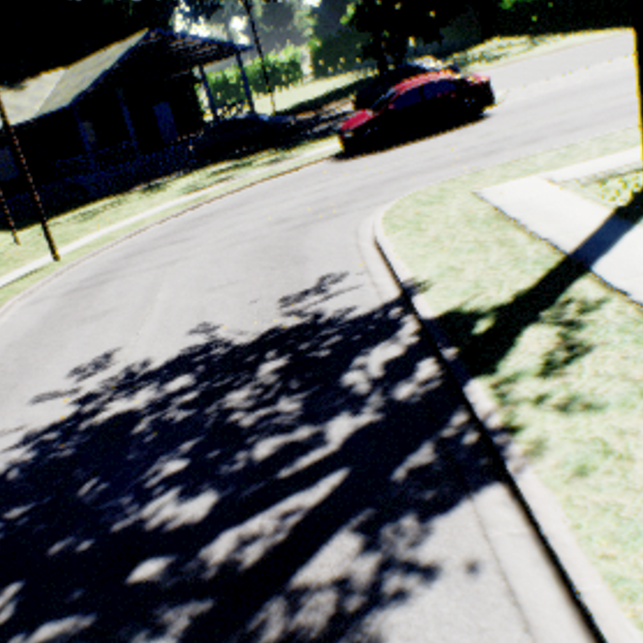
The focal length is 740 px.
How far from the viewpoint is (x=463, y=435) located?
7.19 meters

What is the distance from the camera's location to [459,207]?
14.6m

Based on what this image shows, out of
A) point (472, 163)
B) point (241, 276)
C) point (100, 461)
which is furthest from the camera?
point (472, 163)

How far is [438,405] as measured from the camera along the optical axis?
308 inches

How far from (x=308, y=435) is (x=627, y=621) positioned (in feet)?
12.2

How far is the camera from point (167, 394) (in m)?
9.69

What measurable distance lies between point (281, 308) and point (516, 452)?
19.6 ft

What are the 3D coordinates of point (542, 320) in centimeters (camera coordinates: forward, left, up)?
(891, -240, 1)

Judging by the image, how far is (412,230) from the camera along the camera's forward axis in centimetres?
1391

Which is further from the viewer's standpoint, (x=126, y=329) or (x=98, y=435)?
(x=126, y=329)

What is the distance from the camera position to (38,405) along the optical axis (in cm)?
1041

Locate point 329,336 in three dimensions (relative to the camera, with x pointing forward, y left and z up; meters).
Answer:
(10.30, -0.04, -0.21)

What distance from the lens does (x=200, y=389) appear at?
9588 mm

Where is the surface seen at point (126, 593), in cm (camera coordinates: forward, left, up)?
(595, 164, -226)

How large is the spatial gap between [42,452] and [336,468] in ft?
13.3

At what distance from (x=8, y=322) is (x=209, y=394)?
8.57 meters

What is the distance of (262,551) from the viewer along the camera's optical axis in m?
6.13

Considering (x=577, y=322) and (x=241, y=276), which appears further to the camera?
(x=241, y=276)

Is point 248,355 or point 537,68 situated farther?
point 537,68

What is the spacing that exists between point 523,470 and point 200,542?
2758 millimetres

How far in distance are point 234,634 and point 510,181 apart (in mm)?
12074

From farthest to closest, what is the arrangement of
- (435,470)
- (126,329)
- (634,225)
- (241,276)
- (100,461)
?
(241,276) → (126,329) → (634,225) → (100,461) → (435,470)

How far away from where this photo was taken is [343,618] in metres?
5.25
